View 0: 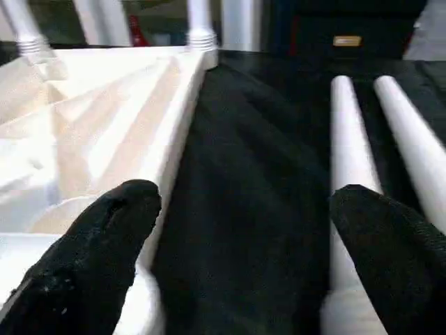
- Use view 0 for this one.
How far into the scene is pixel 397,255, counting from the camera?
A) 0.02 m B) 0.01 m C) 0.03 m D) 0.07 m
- D
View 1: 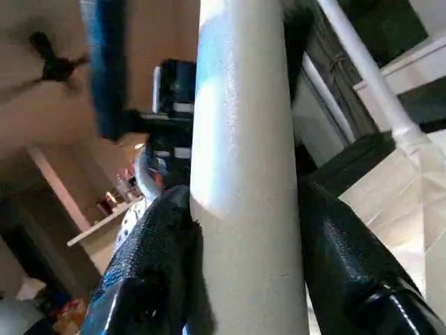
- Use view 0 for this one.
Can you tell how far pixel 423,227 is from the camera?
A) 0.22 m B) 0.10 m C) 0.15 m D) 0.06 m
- D
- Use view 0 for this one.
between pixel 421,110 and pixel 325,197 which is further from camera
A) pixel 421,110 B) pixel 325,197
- A
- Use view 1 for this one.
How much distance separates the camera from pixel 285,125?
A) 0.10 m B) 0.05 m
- A
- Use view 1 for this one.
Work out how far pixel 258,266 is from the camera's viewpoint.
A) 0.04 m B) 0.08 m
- B
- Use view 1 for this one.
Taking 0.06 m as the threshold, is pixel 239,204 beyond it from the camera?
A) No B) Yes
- B
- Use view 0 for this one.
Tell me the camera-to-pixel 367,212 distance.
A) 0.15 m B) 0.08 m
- B
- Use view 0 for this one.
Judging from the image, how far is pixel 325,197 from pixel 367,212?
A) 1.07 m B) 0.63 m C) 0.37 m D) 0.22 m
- D
